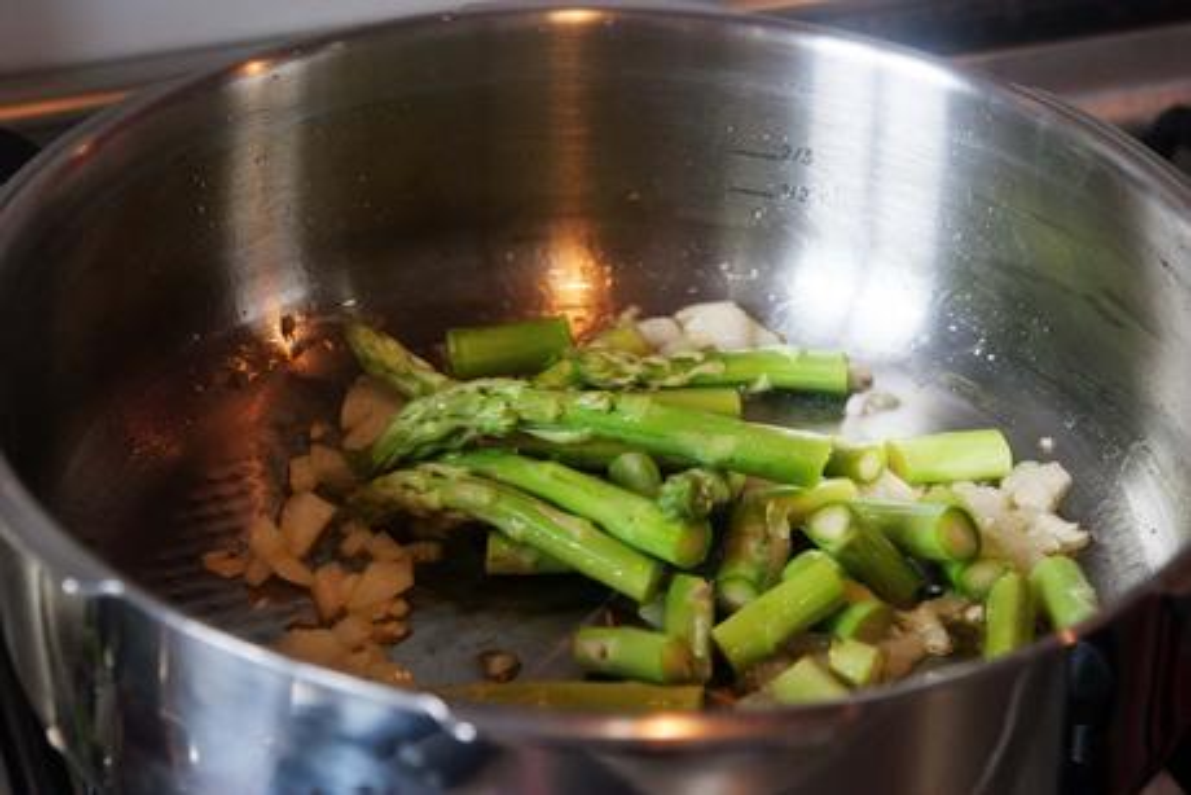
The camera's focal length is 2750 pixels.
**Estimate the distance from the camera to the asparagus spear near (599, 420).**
51.1 cm

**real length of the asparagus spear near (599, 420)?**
8.0 cm

